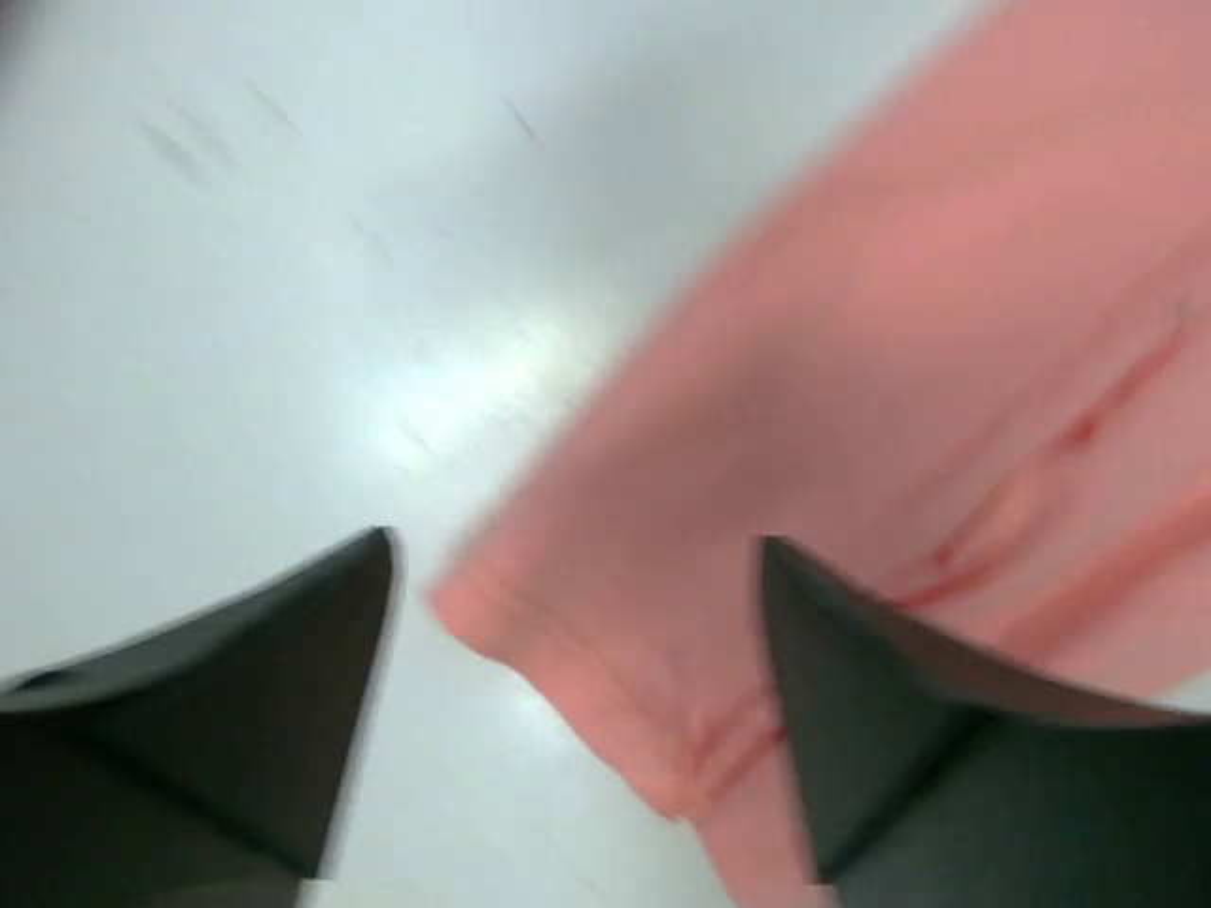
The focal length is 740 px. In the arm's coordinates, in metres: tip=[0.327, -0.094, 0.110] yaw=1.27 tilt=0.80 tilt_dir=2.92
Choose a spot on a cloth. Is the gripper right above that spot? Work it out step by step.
Cloth: at (935, 379)
Going straight down, the gripper lands at: (614, 484)
Offset right in the image ≈ 0.104 m
Offset up in the image ≈ 0.036 m
Image right, in the arm's axes = (cos(yaw), sin(yaw)) = (cos(1.27), sin(1.27)) = (0.296, 0.955)
Image up, in the arm's axes = (-sin(yaw), cos(yaw)) = (-0.955, 0.296)
Move = offset right · image right + offset up · image up = 0.104 · (0.296, 0.955) + 0.036 · (-0.955, 0.296) = (-0.004, 0.110) m
Target = tip + move = (0.327, -0.094) + (-0.004, 0.110) = (0.323, 0.016) m
Length of the move = √((-0.004)² + 0.110²) = 0.110 m
Lined up (within 0.02 m)? 0.110 ≥ 0.02, so no
